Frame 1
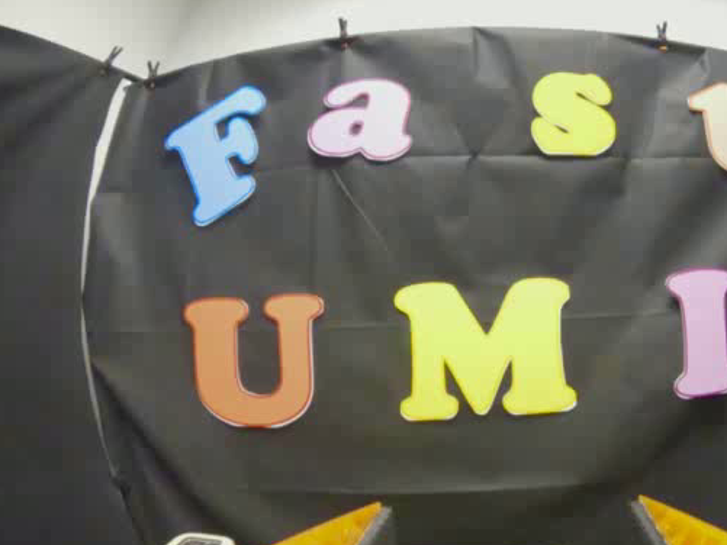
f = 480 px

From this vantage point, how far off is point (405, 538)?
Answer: About 80.5cm from the camera.
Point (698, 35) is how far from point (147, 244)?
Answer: It comes to 168.5cm.
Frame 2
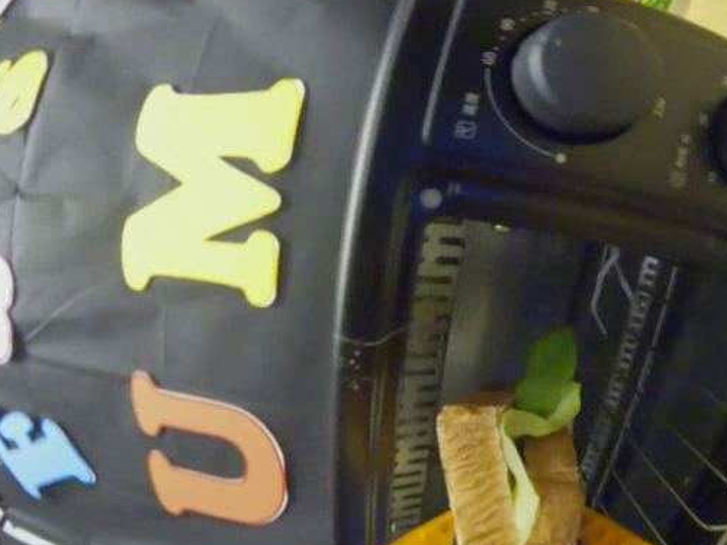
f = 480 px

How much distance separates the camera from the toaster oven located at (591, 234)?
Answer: About 10.8cm from the camera.
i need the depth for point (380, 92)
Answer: Estimated at 10.5cm.
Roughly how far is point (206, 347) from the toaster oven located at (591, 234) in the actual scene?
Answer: The distance is about 70.7cm.
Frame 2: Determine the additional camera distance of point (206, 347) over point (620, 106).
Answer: Point (206, 347) sits 63.8cm further back.
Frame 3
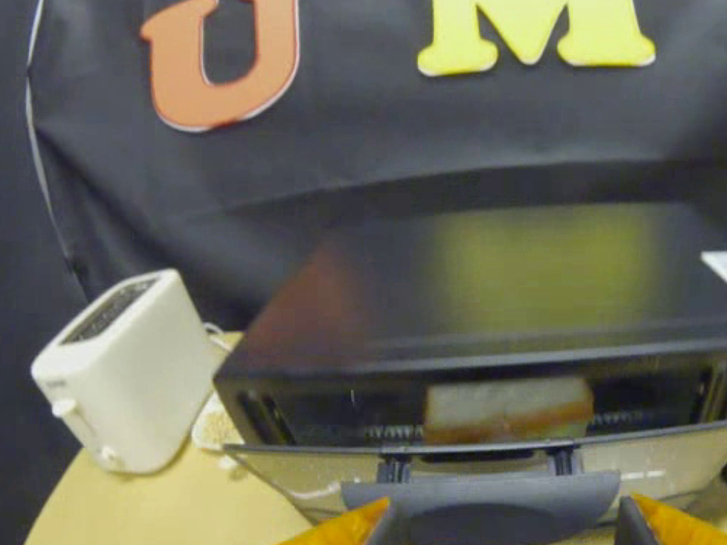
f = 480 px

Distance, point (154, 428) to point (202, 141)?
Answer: roughly 50.6cm
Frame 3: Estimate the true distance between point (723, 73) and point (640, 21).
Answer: The distance is about 15.6cm.
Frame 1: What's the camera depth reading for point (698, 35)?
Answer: The depth is 104.0cm.
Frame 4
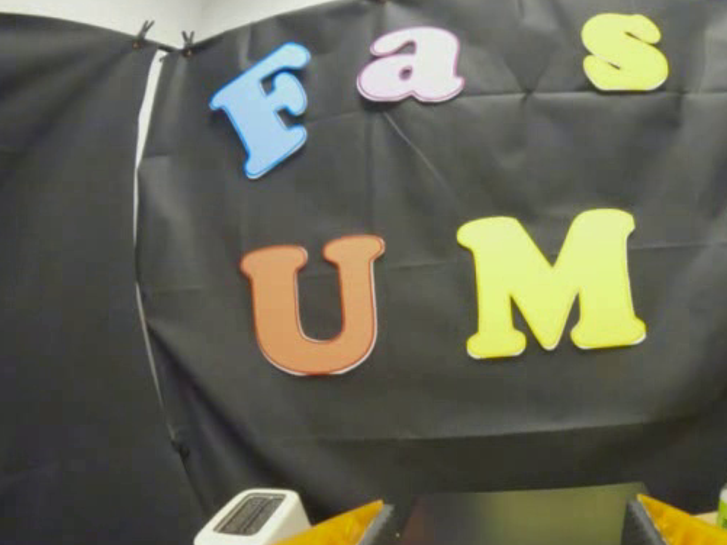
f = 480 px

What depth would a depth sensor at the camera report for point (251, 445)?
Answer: About 96.8cm.
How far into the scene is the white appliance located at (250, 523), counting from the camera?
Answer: Maybe 59.0cm.
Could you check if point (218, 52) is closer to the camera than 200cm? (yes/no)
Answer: Yes.
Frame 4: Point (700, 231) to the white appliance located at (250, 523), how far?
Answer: 101.7cm
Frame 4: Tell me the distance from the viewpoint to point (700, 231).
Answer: 78.3cm, roughly.
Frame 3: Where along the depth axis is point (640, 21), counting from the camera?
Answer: The depth is 53.2cm.
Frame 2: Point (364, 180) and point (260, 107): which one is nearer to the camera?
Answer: The closer one is point (364, 180).
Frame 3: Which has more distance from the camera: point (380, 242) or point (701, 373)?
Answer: Point (380, 242) is farther.
